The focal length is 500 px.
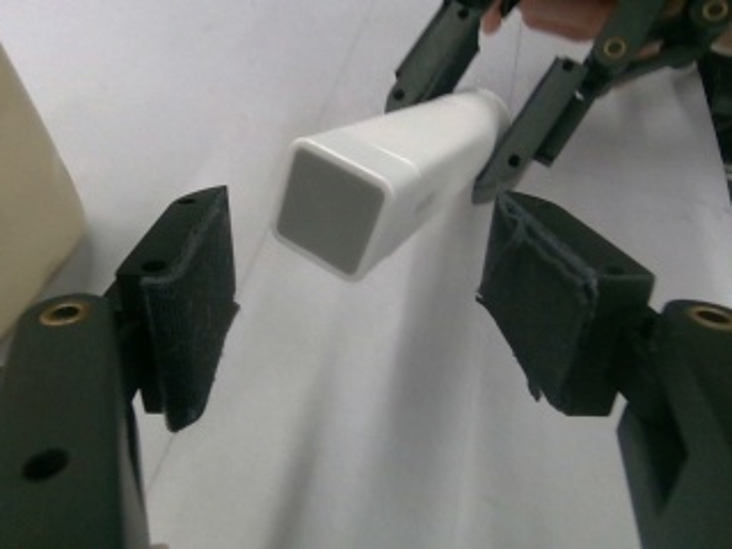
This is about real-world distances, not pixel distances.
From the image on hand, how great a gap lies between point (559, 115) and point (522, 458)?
0.352 ft

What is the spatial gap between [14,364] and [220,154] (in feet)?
0.596

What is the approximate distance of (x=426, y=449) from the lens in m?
0.164

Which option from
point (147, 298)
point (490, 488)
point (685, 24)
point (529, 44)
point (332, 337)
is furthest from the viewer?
point (529, 44)

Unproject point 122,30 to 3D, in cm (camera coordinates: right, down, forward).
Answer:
(-14.0, -14.0, 27.3)

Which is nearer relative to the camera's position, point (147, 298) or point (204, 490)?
point (147, 298)

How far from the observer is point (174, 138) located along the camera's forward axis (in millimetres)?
230

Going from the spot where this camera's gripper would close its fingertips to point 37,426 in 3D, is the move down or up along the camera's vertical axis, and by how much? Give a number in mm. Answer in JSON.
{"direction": "down", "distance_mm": 22}

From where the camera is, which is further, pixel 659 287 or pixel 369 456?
pixel 659 287

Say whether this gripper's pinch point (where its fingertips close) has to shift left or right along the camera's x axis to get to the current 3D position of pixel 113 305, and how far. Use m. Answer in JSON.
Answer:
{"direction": "left", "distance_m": 0.038}

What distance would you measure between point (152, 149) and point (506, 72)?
19.8cm

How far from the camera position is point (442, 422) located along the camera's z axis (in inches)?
6.70

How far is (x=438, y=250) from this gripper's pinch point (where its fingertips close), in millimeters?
108

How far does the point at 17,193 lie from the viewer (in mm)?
145

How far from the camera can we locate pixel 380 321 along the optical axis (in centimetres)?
18.9

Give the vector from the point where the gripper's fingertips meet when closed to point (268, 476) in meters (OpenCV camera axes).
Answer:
(-0.027, 0.068, 0.045)

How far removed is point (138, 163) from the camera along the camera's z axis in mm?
218

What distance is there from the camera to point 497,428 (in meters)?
0.171

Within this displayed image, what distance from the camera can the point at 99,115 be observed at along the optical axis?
0.233 metres

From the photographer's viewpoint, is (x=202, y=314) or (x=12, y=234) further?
(x=12, y=234)

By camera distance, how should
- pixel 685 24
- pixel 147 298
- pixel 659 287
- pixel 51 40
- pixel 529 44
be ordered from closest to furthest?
1. pixel 147 298
2. pixel 685 24
3. pixel 659 287
4. pixel 51 40
5. pixel 529 44

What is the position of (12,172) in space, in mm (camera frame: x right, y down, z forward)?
(-106, -31, 140)

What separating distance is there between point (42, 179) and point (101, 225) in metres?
0.045

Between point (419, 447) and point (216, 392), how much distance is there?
70 mm

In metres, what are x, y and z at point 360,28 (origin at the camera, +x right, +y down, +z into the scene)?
(-0.004, -0.148, 0.298)

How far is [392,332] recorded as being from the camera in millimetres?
187

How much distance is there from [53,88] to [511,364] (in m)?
0.254
